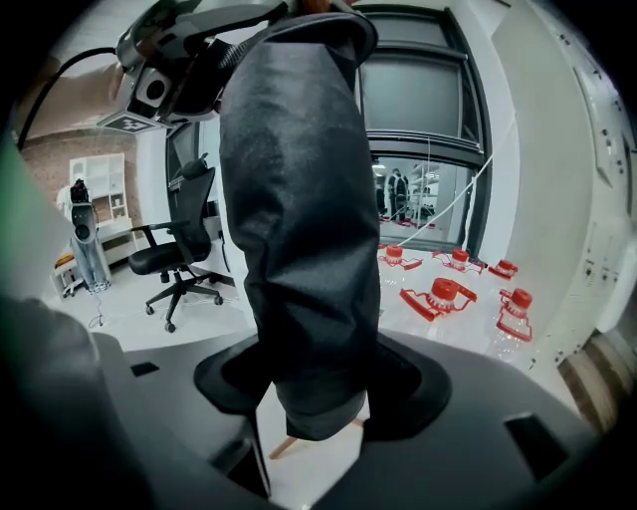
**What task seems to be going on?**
Gripping and moving a black fabric-like object

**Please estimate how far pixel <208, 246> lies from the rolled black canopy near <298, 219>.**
123.3 cm

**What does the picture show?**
A gripper holds a black, fabric-like cylindrical object upright in a white room, with red-capped clear bottles to the right and a black office chair to the left.

